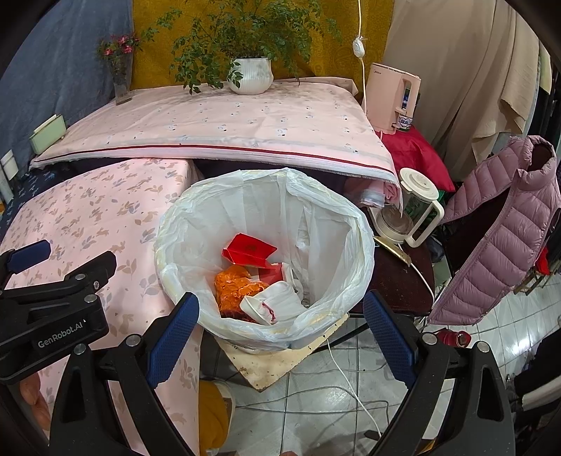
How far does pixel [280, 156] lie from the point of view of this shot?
35.7 cm
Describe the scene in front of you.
A bin lined with a white plastic bag sits in the middle, holding a few red, orange and white items of rubbish. Around it are surfaces covered with patterned cloth, a leafy plant in a white pot, a pink kettle-like appliance and a glass jug. A puffy mauve garment hangs on the right, above a tiled floor.
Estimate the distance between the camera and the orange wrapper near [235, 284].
38.1 cm
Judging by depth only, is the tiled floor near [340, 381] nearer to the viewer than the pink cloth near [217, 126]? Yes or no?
no
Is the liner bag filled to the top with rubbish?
No, it's mostly empty.
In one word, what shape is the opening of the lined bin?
Round
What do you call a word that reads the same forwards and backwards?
It is called a palindrome.
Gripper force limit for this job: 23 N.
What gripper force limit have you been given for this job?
23 N
